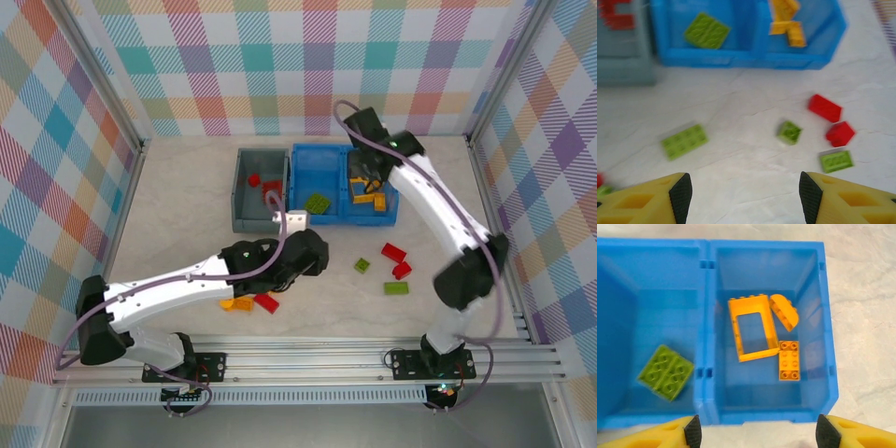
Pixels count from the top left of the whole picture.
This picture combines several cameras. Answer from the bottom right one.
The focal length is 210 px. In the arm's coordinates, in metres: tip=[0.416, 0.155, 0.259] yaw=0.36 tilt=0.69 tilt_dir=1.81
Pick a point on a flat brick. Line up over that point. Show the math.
Flat brick: at (789, 359)
Going straight down, the gripper lands at: (744, 404)
Gap right in the picture ≈ 0.072 m
Gap up in the picture ≈ 0.069 m
Picture right, in the arm's axes = (cos(yaw), sin(yaw)) = (cos(0.36), sin(0.36)) = (0.936, 0.352)
Picture up, in the arm's axes = (-sin(yaw), cos(yaw)) = (-0.352, 0.936)
Move = gap right · picture right + gap up · picture up = 0.072 · (0.936, 0.352) + 0.069 · (-0.352, 0.936) = (0.043, 0.090) m
Target = tip + move = (0.416, 0.155) + (0.043, 0.090) = (0.459, 0.245) m
Length of the move = √(0.043² + 0.090²) = 0.100 m
Lined up before moving (within 0.02 m)? 0.100 ≥ 0.02, so no
